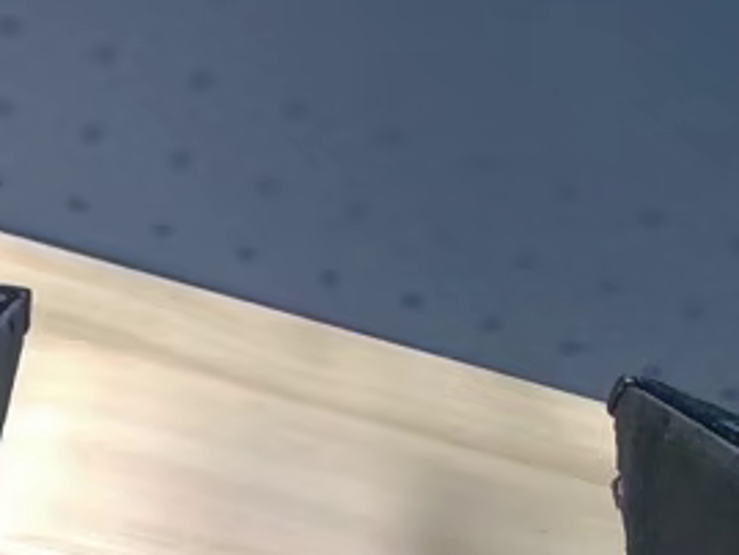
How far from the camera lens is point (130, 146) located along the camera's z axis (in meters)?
0.28

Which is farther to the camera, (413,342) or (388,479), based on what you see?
(413,342)

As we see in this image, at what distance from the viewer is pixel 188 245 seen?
0.30 metres

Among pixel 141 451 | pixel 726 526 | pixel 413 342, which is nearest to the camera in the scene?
pixel 726 526

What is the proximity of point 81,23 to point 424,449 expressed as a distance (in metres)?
0.13

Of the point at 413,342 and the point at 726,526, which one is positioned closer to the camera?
the point at 726,526

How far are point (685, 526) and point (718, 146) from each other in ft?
0.58

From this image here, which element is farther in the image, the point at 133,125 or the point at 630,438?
the point at 133,125

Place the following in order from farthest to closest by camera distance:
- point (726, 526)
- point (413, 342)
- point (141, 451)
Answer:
1. point (413, 342)
2. point (141, 451)
3. point (726, 526)

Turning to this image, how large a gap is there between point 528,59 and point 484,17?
15 millimetres

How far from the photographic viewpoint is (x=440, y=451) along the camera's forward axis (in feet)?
0.89

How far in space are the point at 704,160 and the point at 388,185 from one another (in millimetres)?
77

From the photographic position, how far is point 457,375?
0.953 ft

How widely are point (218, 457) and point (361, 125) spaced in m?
0.09

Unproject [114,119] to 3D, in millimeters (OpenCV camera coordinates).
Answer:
(-66, -40, 274)

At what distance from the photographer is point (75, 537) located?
22.5 centimetres

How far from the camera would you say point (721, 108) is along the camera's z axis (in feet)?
0.87

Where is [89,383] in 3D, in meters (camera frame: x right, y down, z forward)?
(-0.068, 0.025, 0.256)

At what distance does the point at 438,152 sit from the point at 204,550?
0.11 metres

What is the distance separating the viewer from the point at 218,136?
27.6 centimetres

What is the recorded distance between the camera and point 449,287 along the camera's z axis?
304 millimetres

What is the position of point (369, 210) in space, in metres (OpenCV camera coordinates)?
(-0.001, -0.018, 0.289)

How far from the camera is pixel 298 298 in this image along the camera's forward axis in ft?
1.01
